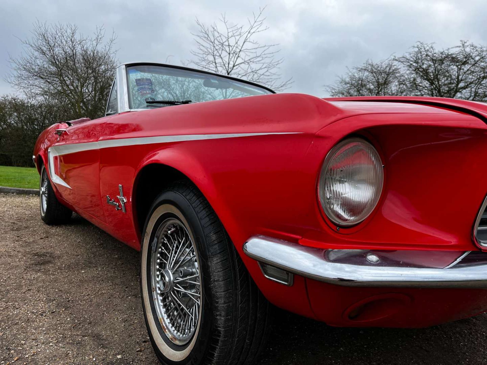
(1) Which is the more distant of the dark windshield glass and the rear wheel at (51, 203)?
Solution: the rear wheel
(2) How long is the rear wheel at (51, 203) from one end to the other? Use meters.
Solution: 0.59 m
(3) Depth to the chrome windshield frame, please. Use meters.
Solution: 3.37 m
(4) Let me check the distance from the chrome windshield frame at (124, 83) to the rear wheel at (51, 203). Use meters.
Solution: 1.98 m
